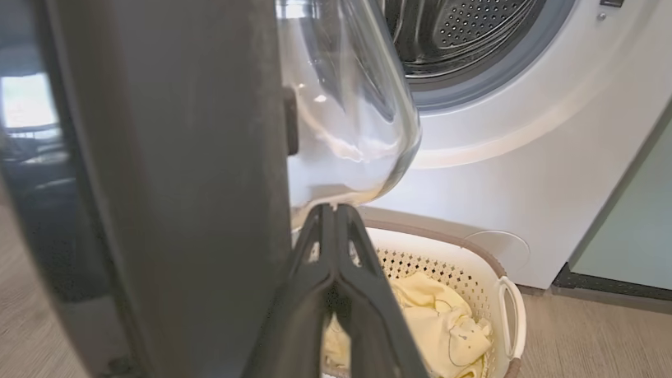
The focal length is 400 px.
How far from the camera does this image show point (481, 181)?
553mm

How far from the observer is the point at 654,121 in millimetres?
444

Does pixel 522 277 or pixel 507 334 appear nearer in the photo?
pixel 507 334

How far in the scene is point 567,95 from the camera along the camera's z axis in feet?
1.500

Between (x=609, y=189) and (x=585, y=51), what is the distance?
19.5 centimetres

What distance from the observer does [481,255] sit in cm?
56.8

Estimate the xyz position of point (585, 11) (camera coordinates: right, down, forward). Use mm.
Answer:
(259, -183, 398)

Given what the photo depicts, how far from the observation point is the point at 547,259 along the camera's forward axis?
2.060ft

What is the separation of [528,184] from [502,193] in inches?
1.38

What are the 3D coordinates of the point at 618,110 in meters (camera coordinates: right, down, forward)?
(0.321, -0.088, 0.445)

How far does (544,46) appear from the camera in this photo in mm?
431

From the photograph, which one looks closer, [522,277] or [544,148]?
[544,148]

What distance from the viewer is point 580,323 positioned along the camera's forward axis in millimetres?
661

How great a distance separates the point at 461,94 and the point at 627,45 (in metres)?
0.177

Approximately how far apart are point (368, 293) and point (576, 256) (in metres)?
0.651

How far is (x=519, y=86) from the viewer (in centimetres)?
46.9

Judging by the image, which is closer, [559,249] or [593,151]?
[593,151]

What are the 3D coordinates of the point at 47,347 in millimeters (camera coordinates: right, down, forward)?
(-429, 237, 608)

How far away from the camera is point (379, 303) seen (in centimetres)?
7.1

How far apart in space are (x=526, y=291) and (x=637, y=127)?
35.0cm

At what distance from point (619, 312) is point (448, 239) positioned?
1.167 feet
